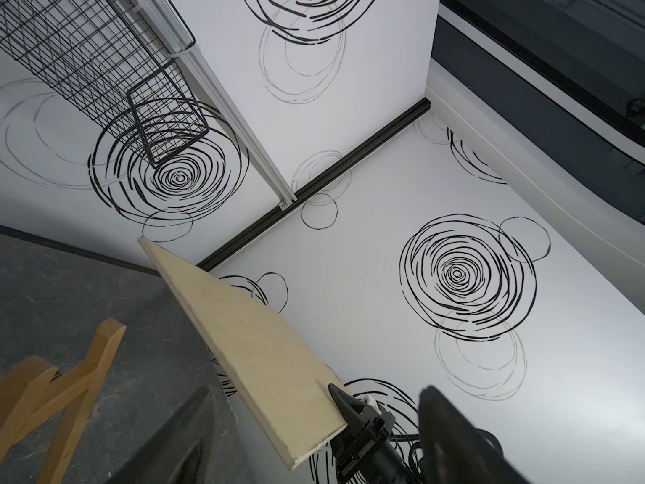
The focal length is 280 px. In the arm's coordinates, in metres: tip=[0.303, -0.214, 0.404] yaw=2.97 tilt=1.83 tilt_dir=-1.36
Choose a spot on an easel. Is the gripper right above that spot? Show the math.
Easel: pixel (19, 398)
Going straight down, the gripper lands: below the image
Offset right in the image ≈ -0.070 m
Offset up in the image ≈ 0.065 m
Image right, in the arm's axes = (cos(yaw), sin(yaw)) = (cos(2.97), sin(2.97)) = (-0.985, 0.171)
Image up, in the arm's axes = (-sin(yaw), cos(yaw)) = (-0.171, -0.985)
Move = offset right * image right + offset up * image up = -0.070 * (-0.985, 0.171) + 0.065 * (-0.171, -0.985) = (0.058, -0.076) m
Target = tip + move = (0.303, -0.214) + (0.058, -0.076) = (0.361, -0.290) m
Length of the move = sqrt(0.058^2 + (-0.076)^2) = 0.096 m
Lined up (within 0.02 m)? 0.096 >= 0.02, so no
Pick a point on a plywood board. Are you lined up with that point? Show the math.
Plywood board: pixel (305, 423)
Going straight down, the gripper lands: below the image
Offset right in the image ≈ 0.098 m
Offset up in the image ≈ 0.194 m
Image right, in the arm's axes = (cos(yaw), sin(yaw)) = (cos(2.97), sin(2.97)) = (-0.985, 0.171)
Image up, in the arm's axes = (-sin(yaw), cos(yaw)) = (-0.171, -0.985)
Move = offset right * image right + offset up * image up = 0.098 * (-0.985, 0.171) + 0.194 * (-0.171, -0.985) = (-0.130, -0.174) m
Target = tip + move = (0.303, -0.214) + (-0.130, -0.174) = (0.173, -0.388) m
Length of the move = sqrt((-0.130)^2 + (-0.174)^2) = 0.217 m
Lined up (within 0.02 m)? 0.217 >= 0.02, so no
